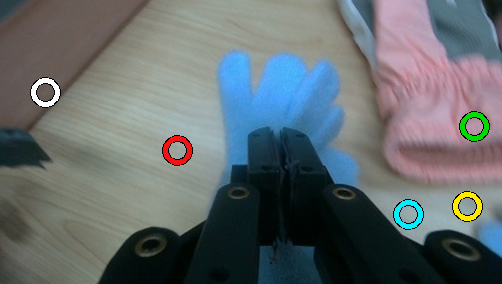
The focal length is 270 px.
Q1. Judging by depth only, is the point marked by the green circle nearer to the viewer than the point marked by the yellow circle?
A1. yes

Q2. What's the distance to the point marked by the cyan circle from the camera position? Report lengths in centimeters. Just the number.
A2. 16.5

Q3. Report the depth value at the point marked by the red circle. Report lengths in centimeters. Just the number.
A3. 20.3

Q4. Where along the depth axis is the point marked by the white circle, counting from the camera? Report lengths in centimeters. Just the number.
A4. 22.8

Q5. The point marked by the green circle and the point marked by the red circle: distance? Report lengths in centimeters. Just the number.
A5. 18.5

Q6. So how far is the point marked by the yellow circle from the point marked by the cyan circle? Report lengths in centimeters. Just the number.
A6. 3.6

